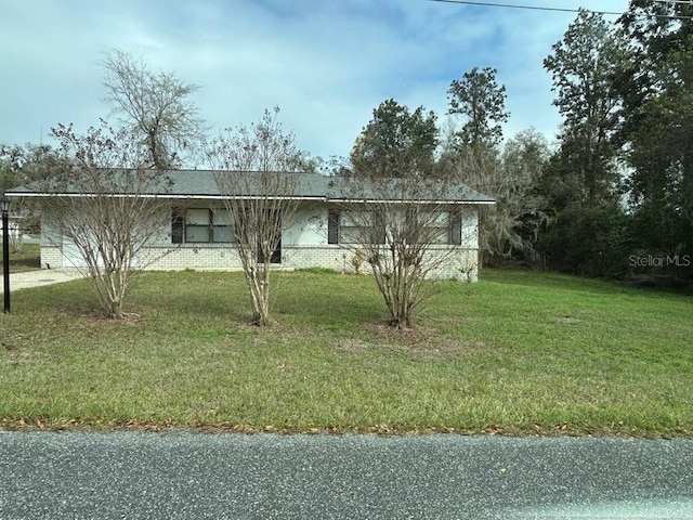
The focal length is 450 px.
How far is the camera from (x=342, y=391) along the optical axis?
399 cm

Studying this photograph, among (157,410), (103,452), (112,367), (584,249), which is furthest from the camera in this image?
(584,249)

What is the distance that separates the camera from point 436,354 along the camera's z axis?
566cm

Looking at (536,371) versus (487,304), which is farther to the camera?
(487,304)

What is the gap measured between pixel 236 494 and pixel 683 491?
250 cm

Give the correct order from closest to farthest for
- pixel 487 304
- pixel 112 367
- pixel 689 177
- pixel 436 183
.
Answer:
pixel 112 367, pixel 436 183, pixel 487 304, pixel 689 177

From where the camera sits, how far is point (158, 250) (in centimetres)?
1471

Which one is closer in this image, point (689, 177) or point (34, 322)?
point (34, 322)

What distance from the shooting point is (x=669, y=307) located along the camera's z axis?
12031 millimetres

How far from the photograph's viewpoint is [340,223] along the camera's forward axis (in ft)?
32.6

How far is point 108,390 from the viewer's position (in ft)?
12.6

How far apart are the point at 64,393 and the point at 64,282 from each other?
30.2 feet

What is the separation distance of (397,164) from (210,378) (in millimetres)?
4110

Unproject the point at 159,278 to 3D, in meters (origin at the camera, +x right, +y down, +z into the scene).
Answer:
(-5.30, 0.54, 12.64)

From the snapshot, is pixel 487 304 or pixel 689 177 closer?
pixel 487 304

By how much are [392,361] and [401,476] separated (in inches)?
105

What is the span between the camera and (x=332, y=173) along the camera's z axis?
313 inches

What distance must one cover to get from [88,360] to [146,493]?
3078 mm

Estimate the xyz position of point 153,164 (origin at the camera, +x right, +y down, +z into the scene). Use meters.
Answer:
(-3.35, -1.66, 7.71)

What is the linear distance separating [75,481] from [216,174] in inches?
212

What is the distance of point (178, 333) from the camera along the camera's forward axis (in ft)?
21.0

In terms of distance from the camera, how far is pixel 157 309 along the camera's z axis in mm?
8078

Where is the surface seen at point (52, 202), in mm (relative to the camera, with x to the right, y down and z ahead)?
(-5255, -1035, 7961)
